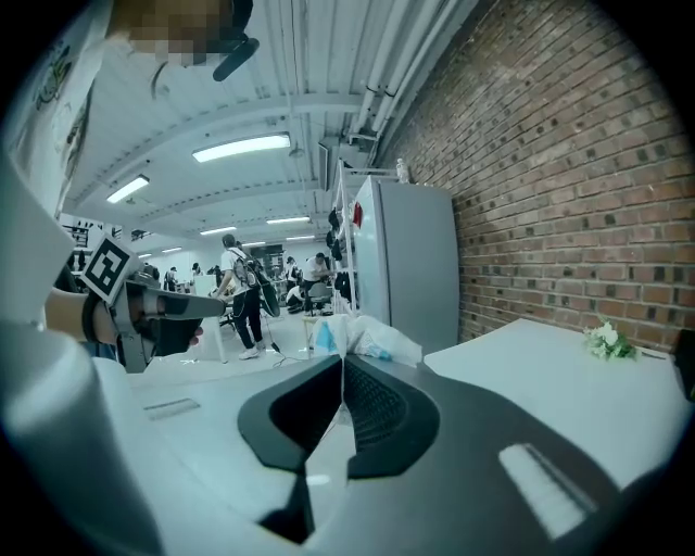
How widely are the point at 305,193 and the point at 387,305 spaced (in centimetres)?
330.4

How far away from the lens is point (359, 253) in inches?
44.99

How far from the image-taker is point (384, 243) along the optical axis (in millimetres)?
808

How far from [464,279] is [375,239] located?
2.158 feet

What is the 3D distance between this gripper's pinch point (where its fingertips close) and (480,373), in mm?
486

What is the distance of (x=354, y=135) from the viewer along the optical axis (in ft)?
4.854

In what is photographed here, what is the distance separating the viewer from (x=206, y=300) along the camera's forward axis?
0.582 ft

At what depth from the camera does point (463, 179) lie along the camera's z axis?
2.590 ft

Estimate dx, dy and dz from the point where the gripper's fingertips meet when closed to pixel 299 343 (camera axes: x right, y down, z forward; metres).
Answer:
(-0.664, 0.894, 2.113)

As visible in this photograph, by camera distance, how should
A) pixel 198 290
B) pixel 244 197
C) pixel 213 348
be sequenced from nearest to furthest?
pixel 198 290
pixel 213 348
pixel 244 197

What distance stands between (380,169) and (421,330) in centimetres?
137.2

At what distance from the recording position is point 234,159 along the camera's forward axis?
1.937 meters

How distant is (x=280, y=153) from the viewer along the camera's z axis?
208.0 centimetres

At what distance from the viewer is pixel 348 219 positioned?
1.290 m

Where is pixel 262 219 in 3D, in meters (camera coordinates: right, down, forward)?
(-1.925, -1.344, 3.423)

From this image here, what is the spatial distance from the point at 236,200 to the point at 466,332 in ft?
13.988

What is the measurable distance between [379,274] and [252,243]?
3.581 meters

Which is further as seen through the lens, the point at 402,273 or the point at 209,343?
the point at 209,343

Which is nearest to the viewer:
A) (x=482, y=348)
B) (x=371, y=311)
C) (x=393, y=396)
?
(x=393, y=396)

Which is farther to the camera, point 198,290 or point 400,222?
point 198,290

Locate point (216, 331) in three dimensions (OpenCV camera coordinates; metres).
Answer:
(-1.601, 0.666, 1.670)

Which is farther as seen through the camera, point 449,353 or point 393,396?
point 449,353

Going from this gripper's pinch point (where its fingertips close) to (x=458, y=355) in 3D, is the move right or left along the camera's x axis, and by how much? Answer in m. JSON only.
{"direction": "right", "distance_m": 0.374}

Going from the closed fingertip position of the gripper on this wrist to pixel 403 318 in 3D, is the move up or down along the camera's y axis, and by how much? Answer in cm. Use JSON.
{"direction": "down", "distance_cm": 16.8}

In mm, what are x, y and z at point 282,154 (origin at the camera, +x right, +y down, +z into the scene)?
(-986, -1937, 2119)

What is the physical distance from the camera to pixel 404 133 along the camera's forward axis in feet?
4.111

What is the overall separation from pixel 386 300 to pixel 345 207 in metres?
0.851
